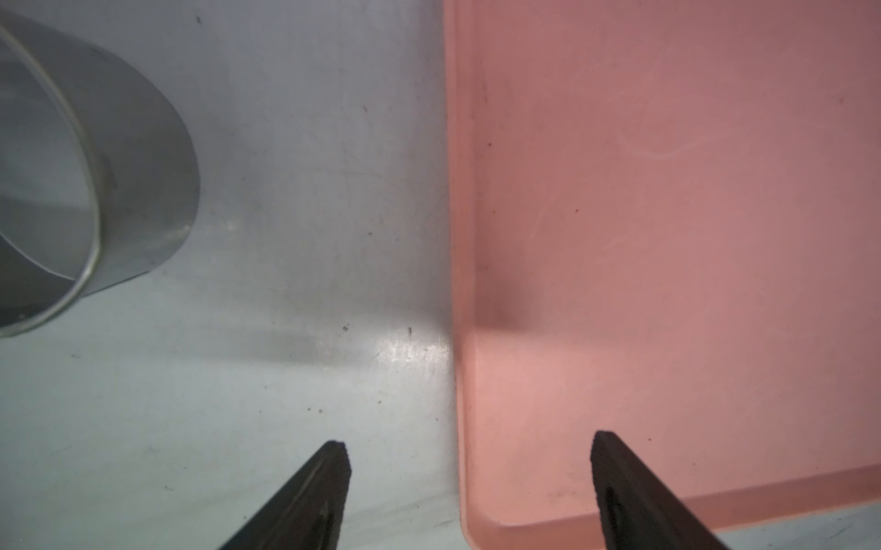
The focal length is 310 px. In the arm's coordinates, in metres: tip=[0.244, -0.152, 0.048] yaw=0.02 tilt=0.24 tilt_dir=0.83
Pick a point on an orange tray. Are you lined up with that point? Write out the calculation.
Orange tray: at (665, 136)
Where the gripper would land: (434, 380)
Offset right in the picture ≈ 0.083 m
Offset up in the picture ≈ 0.087 m
Picture right, in the arm's axes = (cos(yaw), sin(yaw)) = (cos(0.02), sin(0.02)) = (1.000, 0.020)
Picture up, in the arm's axes = (-sin(yaw), cos(yaw)) = (-0.020, 1.000)
Move = offset right * picture right + offset up * picture up = 0.083 * (1.000, 0.020) + 0.087 * (-0.020, 1.000) = (0.081, 0.089) m
New position = tip + move = (0.244, -0.152) + (0.081, 0.089) = (0.325, -0.063) m
Length of the move = sqrt(0.081^2 + 0.089^2) = 0.120 m
Lined up (within 0.02 m)? 0.120 >= 0.02, so no
